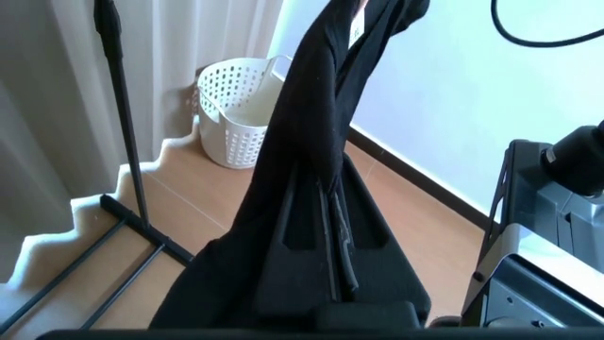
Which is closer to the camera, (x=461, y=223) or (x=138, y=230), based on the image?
(x=138, y=230)

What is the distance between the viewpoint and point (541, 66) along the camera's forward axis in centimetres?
107.7

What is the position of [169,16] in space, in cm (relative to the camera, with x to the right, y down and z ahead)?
(-36.3, -42.9, 85.3)

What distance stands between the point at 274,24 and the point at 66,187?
107.7cm

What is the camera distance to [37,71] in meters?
0.642

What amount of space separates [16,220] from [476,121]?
5.363 ft

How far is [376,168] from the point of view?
64.20 inches

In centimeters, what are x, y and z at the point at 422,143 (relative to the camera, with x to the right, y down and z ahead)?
(59.2, -13.3, 148.7)

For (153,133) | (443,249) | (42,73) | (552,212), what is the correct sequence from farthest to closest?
(443,249) → (153,133) → (42,73) → (552,212)

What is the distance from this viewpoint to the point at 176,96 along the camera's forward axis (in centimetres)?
112.8

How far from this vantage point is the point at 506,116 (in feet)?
4.042

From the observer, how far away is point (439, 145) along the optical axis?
1.454m

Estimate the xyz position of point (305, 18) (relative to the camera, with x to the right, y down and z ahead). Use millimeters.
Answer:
(25, -684, 1381)

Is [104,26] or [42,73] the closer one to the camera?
[104,26]

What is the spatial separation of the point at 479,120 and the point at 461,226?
581 mm

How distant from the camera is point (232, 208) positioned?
124.0 cm

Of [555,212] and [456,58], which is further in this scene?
[456,58]

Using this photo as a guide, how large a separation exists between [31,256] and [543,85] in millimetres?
1807

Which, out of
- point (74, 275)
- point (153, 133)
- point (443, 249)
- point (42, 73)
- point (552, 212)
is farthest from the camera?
point (443, 249)

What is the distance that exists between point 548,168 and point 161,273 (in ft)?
3.485

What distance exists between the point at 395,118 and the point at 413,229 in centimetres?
53.8

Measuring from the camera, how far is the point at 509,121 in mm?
1236

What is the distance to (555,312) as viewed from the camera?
0.349 meters
